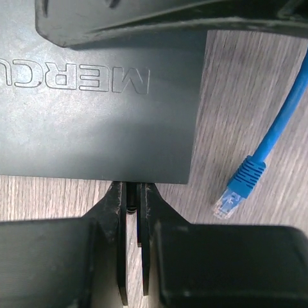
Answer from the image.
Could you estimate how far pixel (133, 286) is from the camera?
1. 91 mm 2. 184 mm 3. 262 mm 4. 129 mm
2
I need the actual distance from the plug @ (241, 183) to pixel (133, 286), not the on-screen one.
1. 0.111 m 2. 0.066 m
1
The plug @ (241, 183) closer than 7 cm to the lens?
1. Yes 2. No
2
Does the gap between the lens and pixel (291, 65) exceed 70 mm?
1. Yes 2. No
1
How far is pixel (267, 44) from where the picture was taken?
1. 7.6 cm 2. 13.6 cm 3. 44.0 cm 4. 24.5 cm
2
